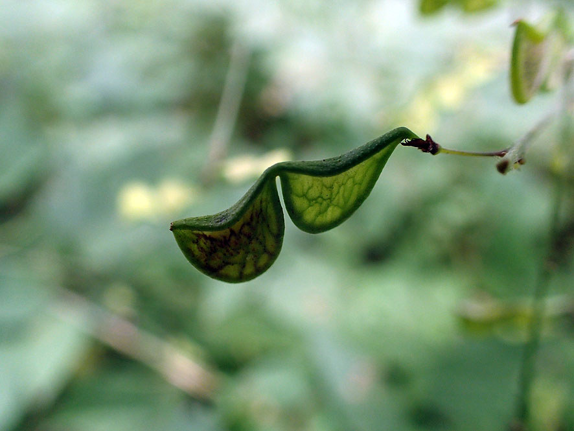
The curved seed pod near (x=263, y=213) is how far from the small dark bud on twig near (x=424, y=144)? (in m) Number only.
0.011
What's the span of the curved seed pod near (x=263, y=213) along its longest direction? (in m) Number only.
0.017
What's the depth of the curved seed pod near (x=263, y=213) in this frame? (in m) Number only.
0.049
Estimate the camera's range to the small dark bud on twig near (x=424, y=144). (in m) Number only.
0.049
